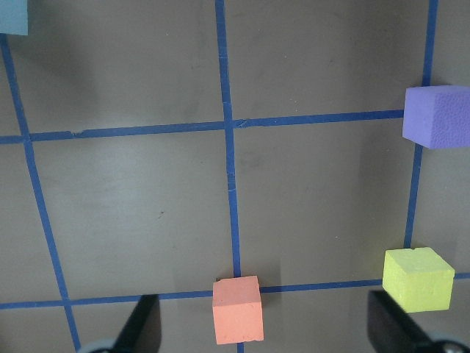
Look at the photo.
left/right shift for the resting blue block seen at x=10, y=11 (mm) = left by 240
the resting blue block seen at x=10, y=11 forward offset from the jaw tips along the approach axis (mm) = 202
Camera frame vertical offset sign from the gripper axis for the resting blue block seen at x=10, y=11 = up
